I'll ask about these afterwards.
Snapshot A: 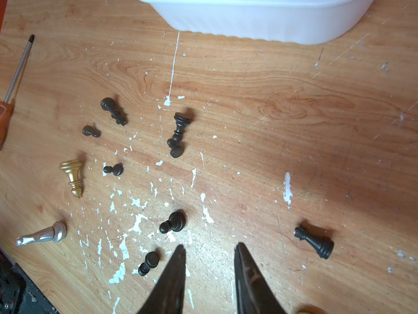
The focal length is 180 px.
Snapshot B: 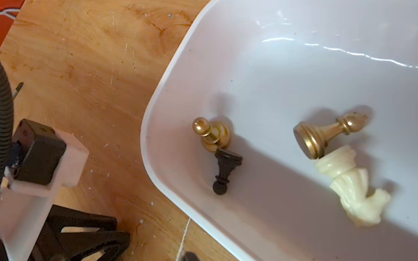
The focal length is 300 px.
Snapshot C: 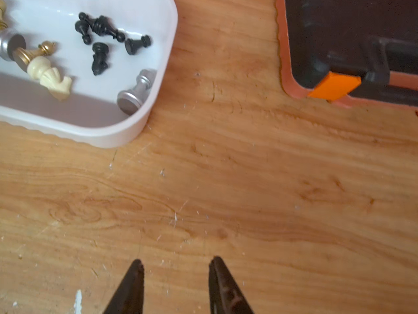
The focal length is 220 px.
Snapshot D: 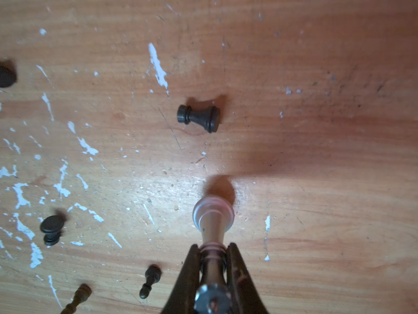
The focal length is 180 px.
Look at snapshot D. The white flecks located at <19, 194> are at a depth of 0.19 m.
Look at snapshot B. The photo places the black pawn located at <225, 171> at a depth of 0.25 m.
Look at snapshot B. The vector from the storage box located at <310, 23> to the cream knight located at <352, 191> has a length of 0.11 m.
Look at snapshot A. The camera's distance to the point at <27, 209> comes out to 0.35 m.
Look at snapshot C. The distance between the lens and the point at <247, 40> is 0.30 m.
